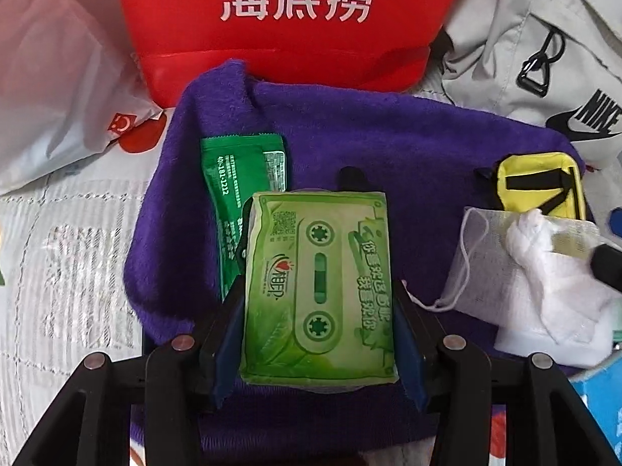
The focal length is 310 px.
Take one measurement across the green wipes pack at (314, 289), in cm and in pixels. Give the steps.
Actual span ≈ 4.9 cm
Edge pixels: (246, 289), (390, 289)
Span in the image = 390 - 246 = 144 px
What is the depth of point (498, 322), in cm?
14.8
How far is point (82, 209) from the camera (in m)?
0.17
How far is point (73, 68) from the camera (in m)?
0.14
